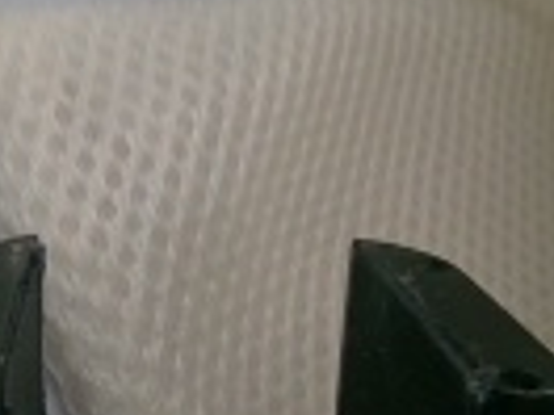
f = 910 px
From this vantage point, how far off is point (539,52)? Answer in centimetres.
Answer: 19.3
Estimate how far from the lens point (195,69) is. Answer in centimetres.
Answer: 14.7
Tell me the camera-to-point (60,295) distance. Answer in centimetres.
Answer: 11.6
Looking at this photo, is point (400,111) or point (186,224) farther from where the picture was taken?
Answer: point (400,111)
